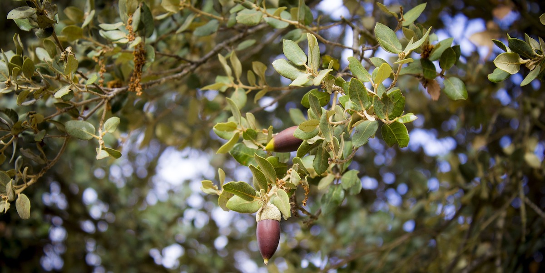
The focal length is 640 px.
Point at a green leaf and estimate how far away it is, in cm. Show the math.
Position in the image: (313, 53)
Edges: (311, 33), (315, 73)
Size in the image = √((315 − 311)² + (73 − 33)²) = 40 px
Actual size ≈ 2.3 cm
Distance from the camera = focal length × actual size ÷ size in the image = 640 × 2.3 ÷ 40 = 36.8 cm
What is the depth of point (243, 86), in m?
0.52
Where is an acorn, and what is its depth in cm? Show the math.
Position in the image: (268, 230)
Edges: (266, 265), (269, 203)
Size in the image = √((269 − 266)² + (265 − 203)²) = 62 px
Actual size ≈ 3.6 cm
Distance from the camera = focal length × actual size ÷ size in the image = 640 × 3.6 ÷ 62 = 37.2 cm
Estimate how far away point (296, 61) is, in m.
0.39
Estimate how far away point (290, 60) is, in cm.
39.3
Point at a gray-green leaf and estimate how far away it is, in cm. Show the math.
Position in the image: (240, 190)
Edges: (223, 184), (255, 194)
Size in the image = √((255 − 223)² + (194 − 184)²) = 34 px
Actual size ≈ 2.0 cm
Distance from the camera = focal length × actual size ÷ size in the image = 640 × 2.0 ÷ 34 = 37.6 cm
